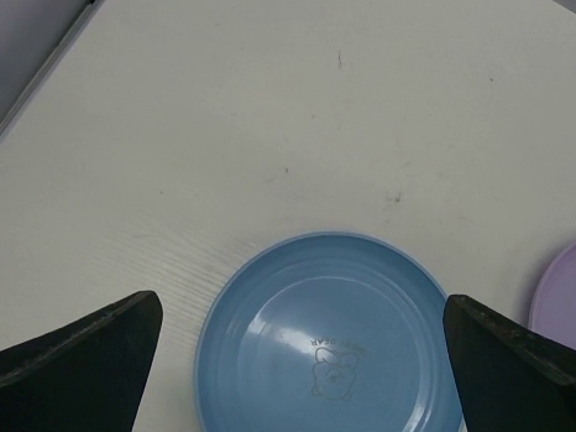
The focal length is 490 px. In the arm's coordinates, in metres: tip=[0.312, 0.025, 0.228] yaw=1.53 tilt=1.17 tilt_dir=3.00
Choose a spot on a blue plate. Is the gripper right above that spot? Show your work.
Blue plate: at (329, 406)
Where the gripper would land: (245, 346)
Offset right in the picture ≈ 0.062 m
Offset up in the picture ≈ -0.041 m
Picture right, in the arm's axes = (cos(yaw), sin(yaw)) = (cos(1.53), sin(1.53)) = (0.041, 0.999)
Picture up, in the arm's axes = (-sin(yaw), cos(yaw)) = (-0.999, 0.041)
Move = offset right * picture right + offset up * picture up = 0.062 * (0.041, 0.999) + (-0.041) * (-0.999, 0.041) = (0.044, 0.060) m
Target = tip + move = (0.312, 0.025) + (0.044, 0.060) = (0.356, 0.085) m
Length of the move = sqrt(0.044^2 + 0.060^2) = 0.074 m
Lined up (within 0.02 m)? 0.074 >= 0.02, so no
